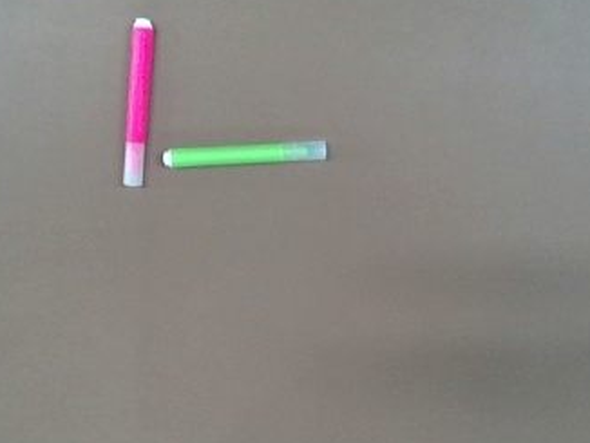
Input: I'd like to know the distance between the surface at (364, 8) and the surface at (163, 167). Roughly is fine. Use a full sentence.
Output: As the crow flies, the surface at (364, 8) to the surface at (163, 167) is 21cm.
Input: I'd like to know the distance between the surface at (306, 120) and the surface at (417, 64). Roughly is fine. Use a full sentence.
Output: As the crow flies, the surface at (306, 120) to the surface at (417, 64) is 10cm.
Input: I'd like to know the distance between the surface at (549, 120) and the surface at (114, 409). Roughly is fine. Use a full sentence.
Output: As the crow flies, the surface at (549, 120) to the surface at (114, 409) is 45cm.
Input: What's the camera's distance to the surface at (364, 8)? Roughly is fine. Use a full sentence.
Output: The depth of the surface at (364, 8) is 57cm.
Input: What's the camera's distance to the surface at (417, 64)? Roughly is fine. Use a full sentence.
Output: The surface at (417, 64) is at a depth of 58cm.
